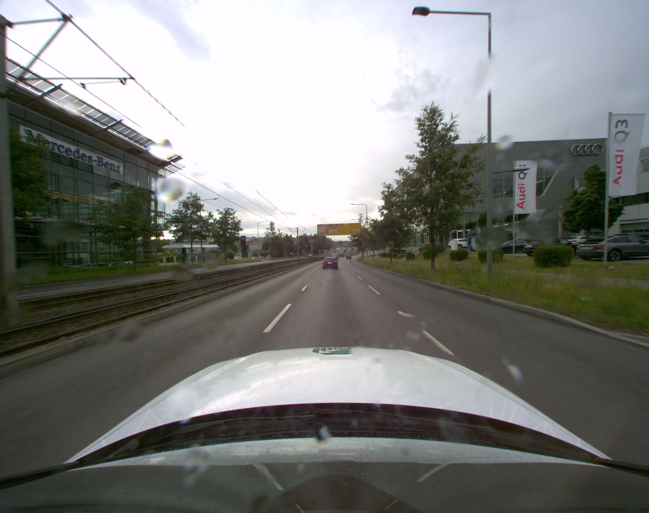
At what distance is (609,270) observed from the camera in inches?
471

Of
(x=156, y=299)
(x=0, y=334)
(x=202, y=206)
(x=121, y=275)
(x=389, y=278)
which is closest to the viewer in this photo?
(x=0, y=334)

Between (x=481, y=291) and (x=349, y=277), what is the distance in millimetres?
9274

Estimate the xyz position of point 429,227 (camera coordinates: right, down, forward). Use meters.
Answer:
(6.49, -1.74, 15.67)

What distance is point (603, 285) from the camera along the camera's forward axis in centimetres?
690

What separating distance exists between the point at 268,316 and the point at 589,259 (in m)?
22.0

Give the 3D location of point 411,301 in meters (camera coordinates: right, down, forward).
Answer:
(2.78, 1.54, 8.15)

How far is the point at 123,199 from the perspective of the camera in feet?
86.9

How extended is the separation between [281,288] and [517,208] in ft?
61.9

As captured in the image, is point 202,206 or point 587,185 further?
point 202,206

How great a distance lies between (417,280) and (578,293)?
319 inches

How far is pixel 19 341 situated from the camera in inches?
195

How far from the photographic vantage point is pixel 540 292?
7318 millimetres

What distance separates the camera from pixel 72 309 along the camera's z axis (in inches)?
300

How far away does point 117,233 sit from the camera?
25993mm

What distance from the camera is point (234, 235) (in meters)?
49.5

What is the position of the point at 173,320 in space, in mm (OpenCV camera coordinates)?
(-3807, 1569, 5932)

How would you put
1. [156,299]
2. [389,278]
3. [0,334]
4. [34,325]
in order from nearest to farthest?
[0,334], [34,325], [156,299], [389,278]

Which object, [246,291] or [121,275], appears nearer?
[246,291]

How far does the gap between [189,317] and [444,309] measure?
6844 millimetres

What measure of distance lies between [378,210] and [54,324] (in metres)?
27.1

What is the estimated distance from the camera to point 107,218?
23.7 m
